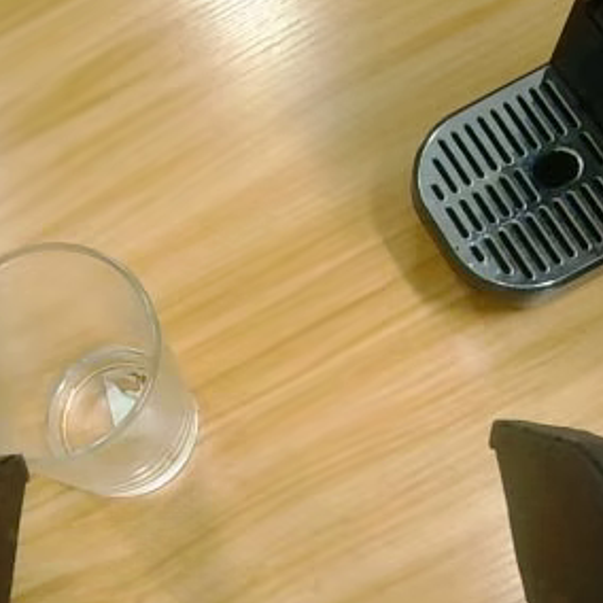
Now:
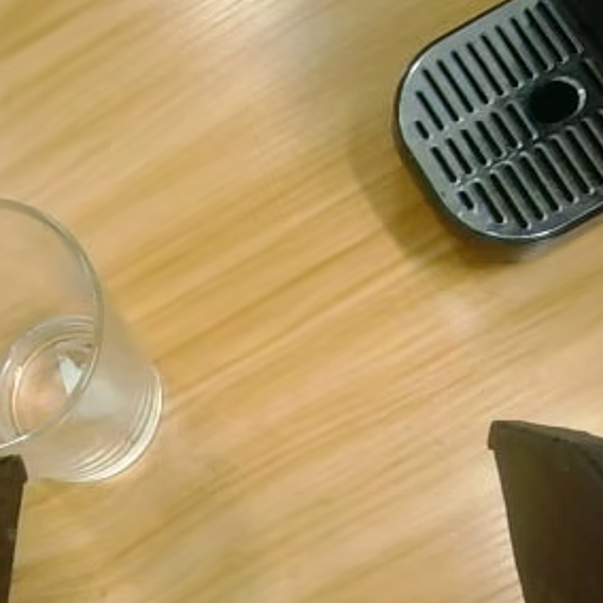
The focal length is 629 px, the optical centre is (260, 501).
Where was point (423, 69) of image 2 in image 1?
[439, 139]
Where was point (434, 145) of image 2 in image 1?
[448, 205]
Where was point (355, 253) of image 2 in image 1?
[376, 298]
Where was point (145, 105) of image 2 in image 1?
[189, 165]
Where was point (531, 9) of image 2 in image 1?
[536, 88]
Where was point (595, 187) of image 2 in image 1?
[593, 244]
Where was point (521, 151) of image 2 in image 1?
[526, 212]
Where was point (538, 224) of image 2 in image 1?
[542, 275]
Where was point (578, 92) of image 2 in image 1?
[577, 161]
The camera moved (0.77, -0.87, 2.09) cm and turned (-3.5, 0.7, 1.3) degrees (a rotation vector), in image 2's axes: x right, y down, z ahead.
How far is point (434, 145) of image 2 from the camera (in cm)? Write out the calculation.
Match in image 1: (448, 205)
Lens distortion: small
With the camera's turn undone = (448, 205) rotated by (3.5, -0.7, -1.3) degrees = (438, 154)
Disparity in y = 154 - 145 = 9 px, too small to triangulate
Depth ≈ 22.1 cm
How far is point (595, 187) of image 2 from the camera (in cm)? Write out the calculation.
Match in image 1: (593, 244)
Lens distortion: small
With the camera's turn undone = (593, 244) rotated by (3.5, -0.7, -1.3) degrees = (586, 192)
Disparity in x = 586 - 595 = -9 px, too small to triangulate
Depth ≈ 21.5 cm
